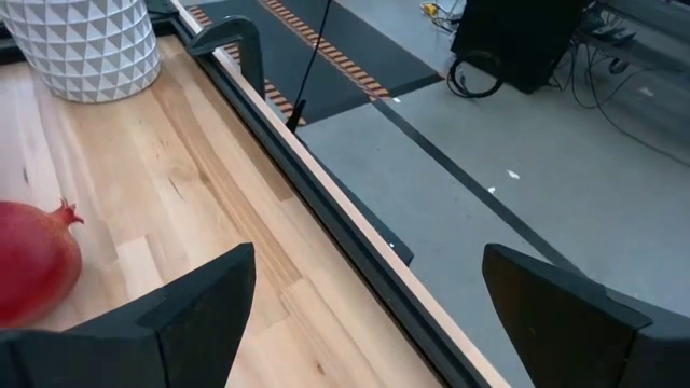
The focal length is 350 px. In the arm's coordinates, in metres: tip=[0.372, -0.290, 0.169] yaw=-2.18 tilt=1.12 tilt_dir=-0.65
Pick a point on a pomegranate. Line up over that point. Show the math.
Pomegranate: at (33, 264)
Spot straight below the gripper: below the image
Offset right in the image ≈ -0.188 m
Offset up in the image ≈ 0.051 m
Image right, in the arm's axes = (cos(yaw), sin(yaw)) = (cos(-2.18), sin(-2.18)) = (-0.572, -0.820)
Image up, in the arm's axes = (-sin(yaw), cos(yaw)) = (0.820, -0.572)
Move = offset right * image right + offset up * image up = -0.188 * (-0.572, -0.820) + 0.051 * (0.820, -0.572) = (0.149, 0.125) m
Target = tip + move = (0.372, -0.290) + (0.149, 0.125) = (0.521, -0.165) m
Length of the move = sqrt(0.149^2 + 0.125^2) = 0.194 m
Lined up before moving (within 0.02 m)? 0.194 >= 0.02, so no
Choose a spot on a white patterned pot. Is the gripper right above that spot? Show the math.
White patterned pot: at (86, 43)
Spot straight below the gripper: below the image
Offset right in the image ≈ -0.262 m
Offset up in the image ≈ 0.287 m
Image right, in the arm's axes = (cos(yaw), sin(yaw)) = (cos(-2.18), sin(-2.18)) = (-0.572, -0.820)
Image up, in the arm's axes = (-sin(yaw), cos(yaw)) = (0.820, -0.572)
Move = offset right * image right + offset up * image up = -0.262 * (-0.572, -0.820) + 0.287 * (0.820, -0.572) = (0.385, 0.051) m
Target = tip + move = (0.372, -0.290) + (0.385, 0.051) = (0.757, -0.239) m
Length of the move = sqrt(0.385^2 + 0.051^2) = 0.388 m
Lined up (within 0.02 m)? 0.388 >= 0.02, so no
